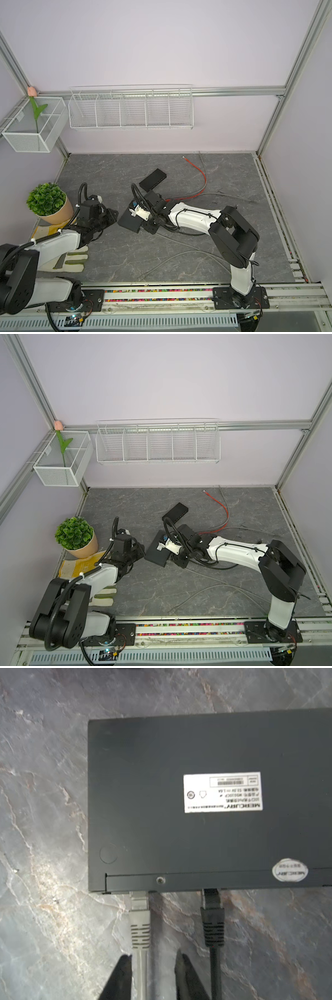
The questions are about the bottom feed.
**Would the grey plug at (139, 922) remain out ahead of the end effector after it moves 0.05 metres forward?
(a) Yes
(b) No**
(b)

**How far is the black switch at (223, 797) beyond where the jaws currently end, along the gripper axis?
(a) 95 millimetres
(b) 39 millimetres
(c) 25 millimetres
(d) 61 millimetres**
(d)

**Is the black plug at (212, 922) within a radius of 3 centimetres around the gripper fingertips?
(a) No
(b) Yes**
(a)

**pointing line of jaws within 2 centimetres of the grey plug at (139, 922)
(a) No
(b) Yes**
(b)

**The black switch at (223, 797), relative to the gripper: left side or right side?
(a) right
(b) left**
(a)

